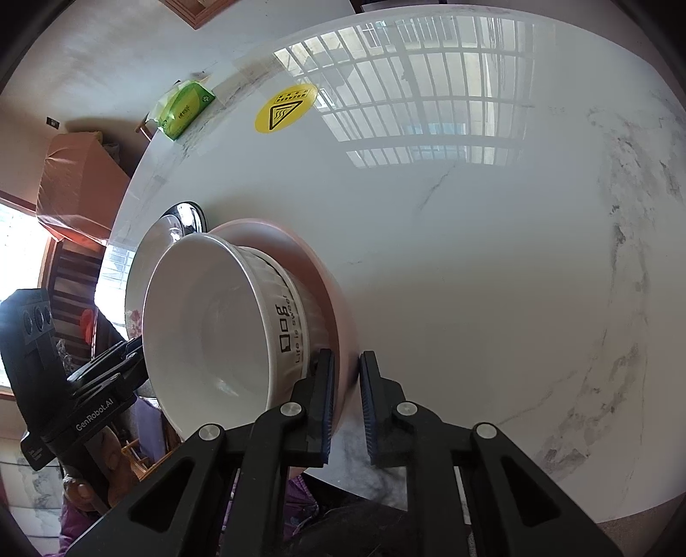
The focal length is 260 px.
| the surface at (417, 146) depth (from camera) | 19 cm. |
| the surface at (417, 146) / the surface at (482, 139) distance | 6 cm. |
| camera range to the surface at (482, 139) | 17 cm. |
| the surface at (534, 163) camera depth | 15 cm. |
